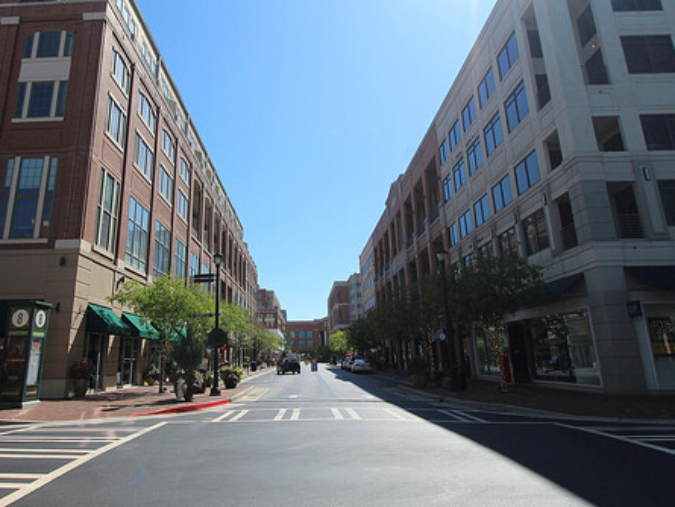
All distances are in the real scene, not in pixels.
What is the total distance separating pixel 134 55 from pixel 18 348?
1948cm

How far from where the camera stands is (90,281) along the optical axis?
65.5ft

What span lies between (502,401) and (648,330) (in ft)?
22.1

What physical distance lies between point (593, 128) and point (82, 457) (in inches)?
938

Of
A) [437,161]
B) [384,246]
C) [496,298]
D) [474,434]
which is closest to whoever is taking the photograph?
[474,434]

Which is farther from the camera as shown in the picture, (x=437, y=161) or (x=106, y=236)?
(x=437, y=161)

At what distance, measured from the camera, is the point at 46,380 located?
17617 mm

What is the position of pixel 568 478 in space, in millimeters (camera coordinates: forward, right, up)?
(7106, 3297, -3288)

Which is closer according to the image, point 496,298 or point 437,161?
point 496,298

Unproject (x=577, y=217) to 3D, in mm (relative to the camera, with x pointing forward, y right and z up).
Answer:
(21431, 10504, 1629)

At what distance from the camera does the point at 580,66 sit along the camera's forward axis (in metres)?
22.6

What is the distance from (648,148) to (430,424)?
17.4m

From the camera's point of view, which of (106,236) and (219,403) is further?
(106,236)

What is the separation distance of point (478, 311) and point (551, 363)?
16.8 feet

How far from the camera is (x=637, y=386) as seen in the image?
760 inches

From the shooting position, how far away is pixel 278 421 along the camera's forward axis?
43.6 ft

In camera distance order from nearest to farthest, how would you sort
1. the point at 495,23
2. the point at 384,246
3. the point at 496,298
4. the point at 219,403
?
the point at 219,403 < the point at 496,298 < the point at 495,23 < the point at 384,246

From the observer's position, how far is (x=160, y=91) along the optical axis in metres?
31.0

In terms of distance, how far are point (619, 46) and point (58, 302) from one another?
29115 mm

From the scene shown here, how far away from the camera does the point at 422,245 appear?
45.6 meters

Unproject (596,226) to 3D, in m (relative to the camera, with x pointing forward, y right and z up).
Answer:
(20.51, 10.82, 1.16)

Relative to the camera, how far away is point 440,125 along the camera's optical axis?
40470 mm

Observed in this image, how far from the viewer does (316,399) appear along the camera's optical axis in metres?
20.2
